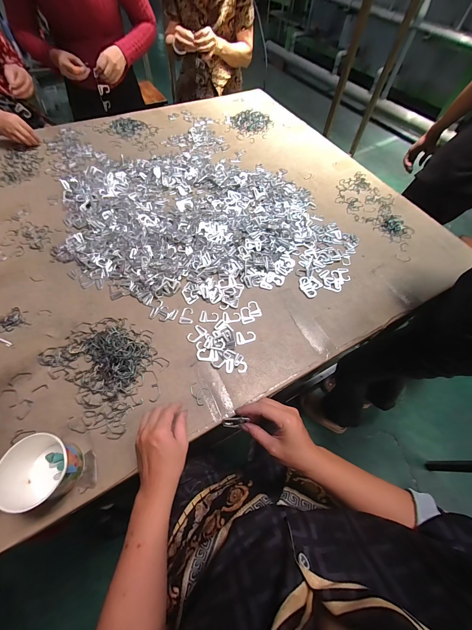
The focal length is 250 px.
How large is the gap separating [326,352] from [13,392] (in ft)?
2.027

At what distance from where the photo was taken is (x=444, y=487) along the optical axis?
118.9 cm

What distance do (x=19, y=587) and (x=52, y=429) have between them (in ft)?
3.264

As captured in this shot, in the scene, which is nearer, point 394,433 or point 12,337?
point 12,337

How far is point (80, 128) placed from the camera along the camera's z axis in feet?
3.151

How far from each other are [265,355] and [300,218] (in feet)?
1.368

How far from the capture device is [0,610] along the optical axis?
0.851 meters

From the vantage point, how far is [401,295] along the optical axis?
2.091 ft

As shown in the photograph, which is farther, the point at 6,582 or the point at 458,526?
the point at 6,582

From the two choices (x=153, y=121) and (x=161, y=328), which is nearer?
(x=161, y=328)

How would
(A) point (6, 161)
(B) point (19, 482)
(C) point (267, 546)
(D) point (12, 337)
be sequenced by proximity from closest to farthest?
(C) point (267, 546) < (B) point (19, 482) < (D) point (12, 337) < (A) point (6, 161)

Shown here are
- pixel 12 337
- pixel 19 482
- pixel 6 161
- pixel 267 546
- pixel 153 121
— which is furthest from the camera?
pixel 153 121

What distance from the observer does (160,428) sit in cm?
36.3

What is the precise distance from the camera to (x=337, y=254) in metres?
0.677

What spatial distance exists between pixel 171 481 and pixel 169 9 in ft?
6.054

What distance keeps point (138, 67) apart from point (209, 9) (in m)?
0.955

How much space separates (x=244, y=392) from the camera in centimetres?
49.1

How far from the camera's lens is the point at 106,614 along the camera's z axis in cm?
28.0

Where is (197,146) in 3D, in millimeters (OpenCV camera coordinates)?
(-141, -617, 929)

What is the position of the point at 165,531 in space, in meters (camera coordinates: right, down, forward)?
(-0.092, 0.282, 0.330)

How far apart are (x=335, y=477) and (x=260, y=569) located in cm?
14.8

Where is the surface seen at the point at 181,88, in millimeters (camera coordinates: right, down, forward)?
(-297, -1222, 1368)

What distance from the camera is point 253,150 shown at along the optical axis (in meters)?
0.942
